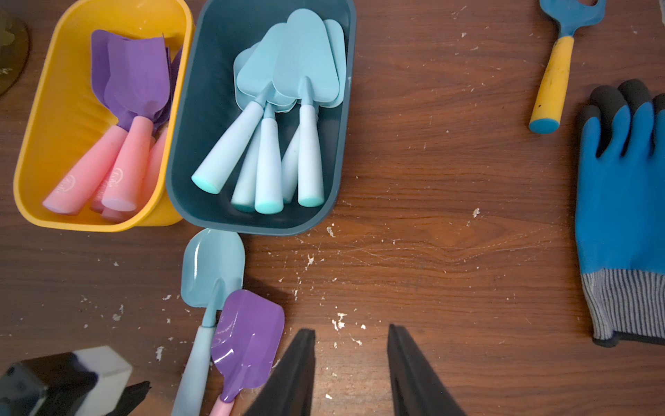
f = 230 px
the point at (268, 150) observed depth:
0.240m
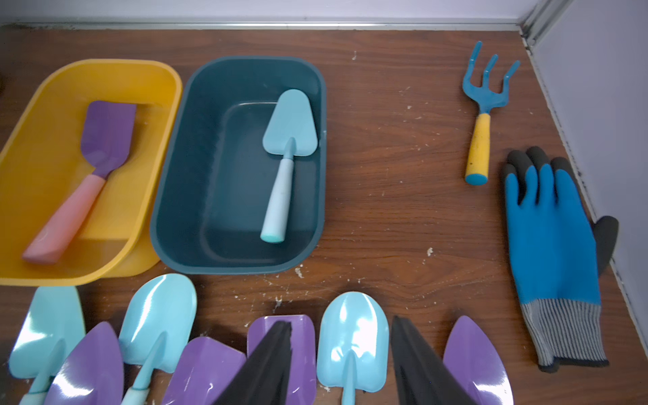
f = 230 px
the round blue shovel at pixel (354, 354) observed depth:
0.237m
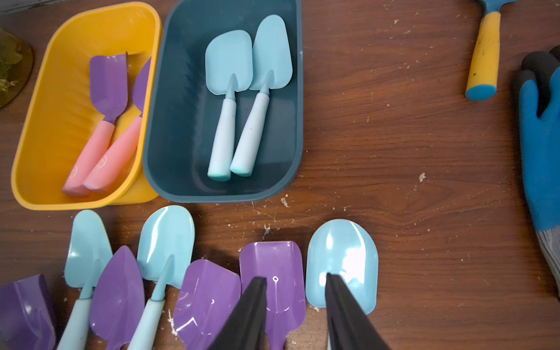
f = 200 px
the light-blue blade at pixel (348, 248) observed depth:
0.207m
